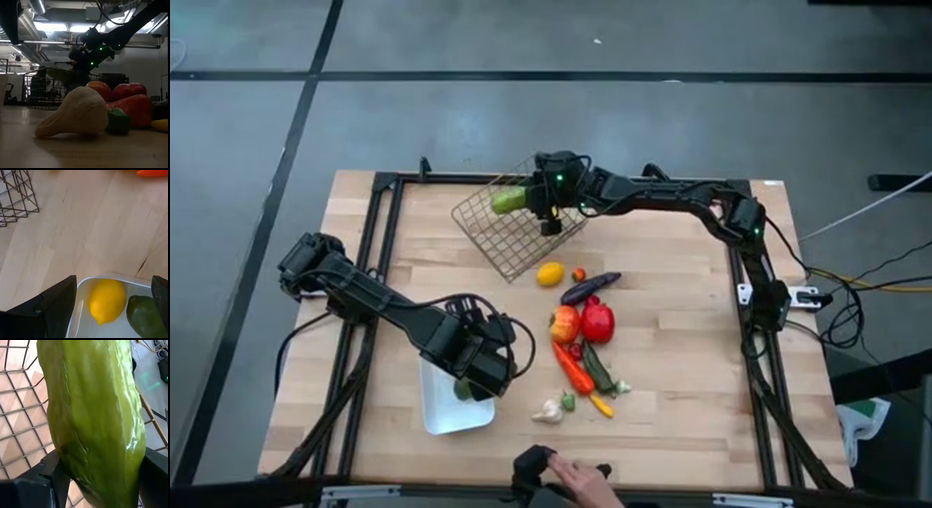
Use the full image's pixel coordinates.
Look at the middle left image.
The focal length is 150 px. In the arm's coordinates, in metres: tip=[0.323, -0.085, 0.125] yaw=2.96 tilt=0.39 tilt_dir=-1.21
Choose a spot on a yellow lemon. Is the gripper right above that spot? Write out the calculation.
Yellow lemon: at (107, 301)
Where the gripper would land: (119, 265)
Offset right in the picture ≈ -0.013 m
Offset up in the picture ≈ -0.042 m
Picture right, in the arm's axes = (cos(yaw), sin(yaw)) = (cos(2.96), sin(2.96)) = (-0.984, 0.181)
Picture up, in the arm's axes = (-sin(yaw), cos(yaw)) = (-0.181, -0.984)
Move = offset right × picture right + offset up × picture up = -0.013 × (-0.984, 0.181) + (-0.042) × (-0.181, -0.984) = (0.020, 0.039) m
New position = tip + move = (0.323, -0.085) + (0.020, 0.039) = (0.343, -0.046) m
Distance to move = √(0.020² + 0.039²) = 0.044 m
Lined up (within 0.02 m)? 0.044 ≥ 0.02, so no
